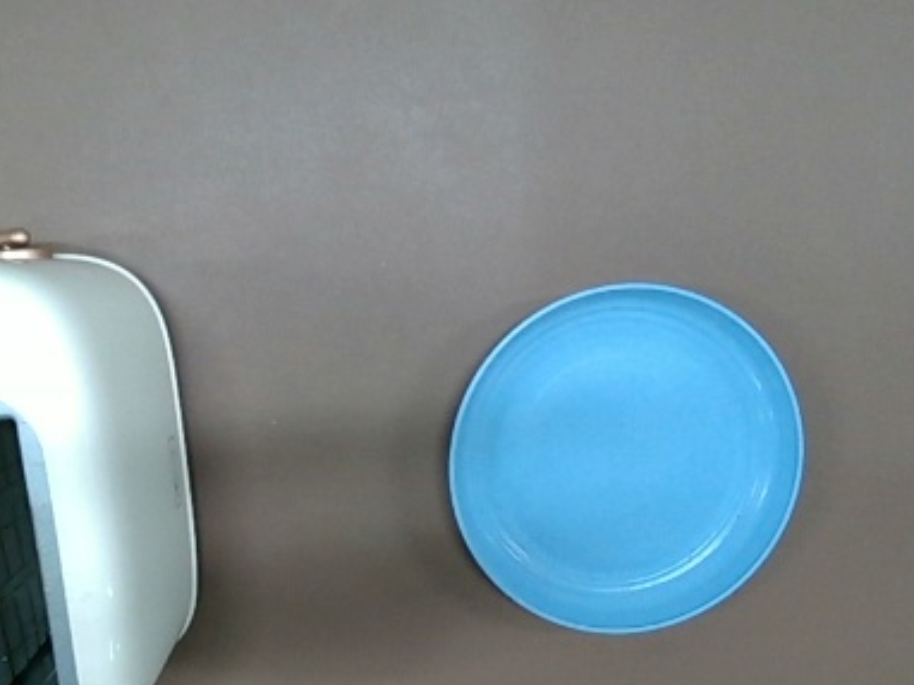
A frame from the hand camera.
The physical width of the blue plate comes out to 19.7 centimetres.
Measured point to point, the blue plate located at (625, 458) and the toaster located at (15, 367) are 33.4 centimetres apart.
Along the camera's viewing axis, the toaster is 36.0 centimetres out.
